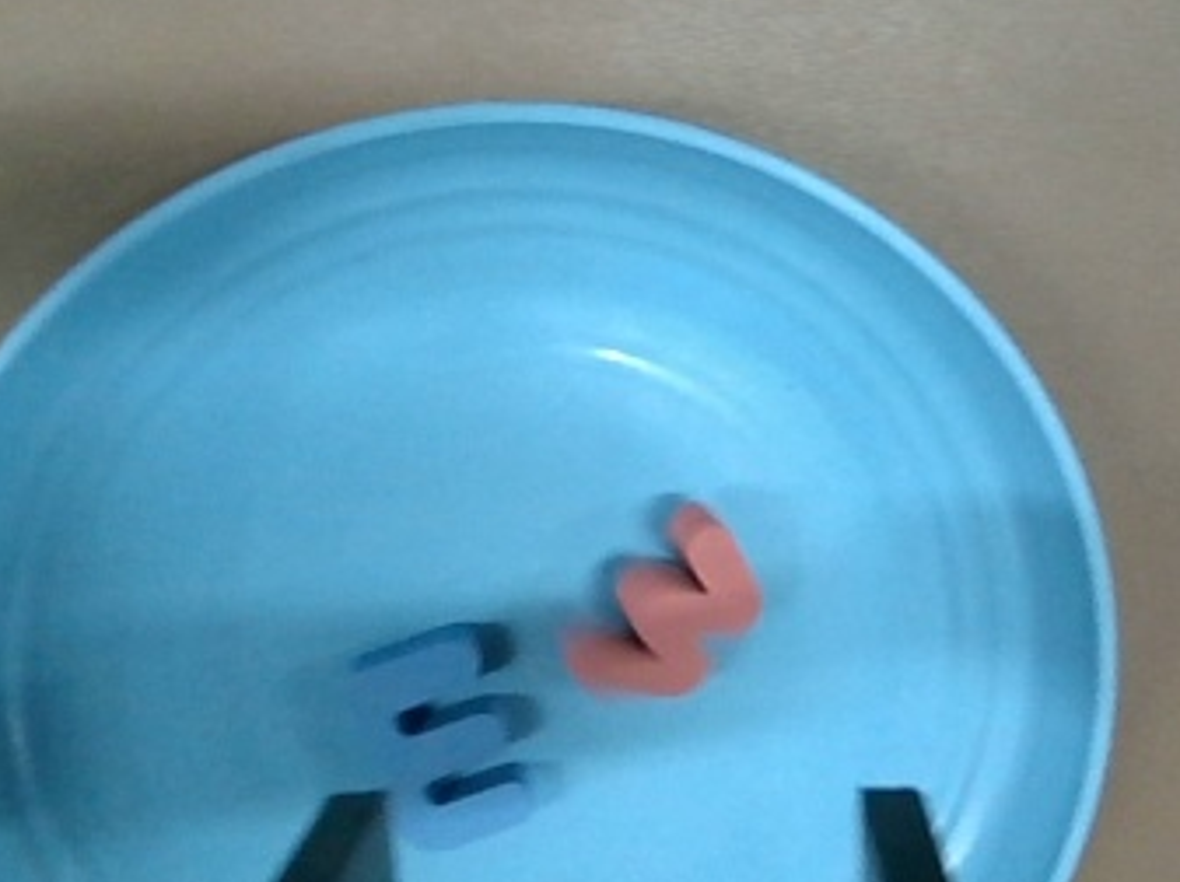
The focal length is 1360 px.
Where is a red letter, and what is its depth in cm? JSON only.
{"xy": [667, 610], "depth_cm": 23.2}
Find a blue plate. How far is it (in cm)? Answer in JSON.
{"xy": [47, 456], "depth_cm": 20.8}
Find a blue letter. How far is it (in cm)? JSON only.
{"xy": [446, 733], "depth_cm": 23.0}
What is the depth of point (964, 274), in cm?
24.1
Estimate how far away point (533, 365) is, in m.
0.226
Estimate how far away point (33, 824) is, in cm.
21.9
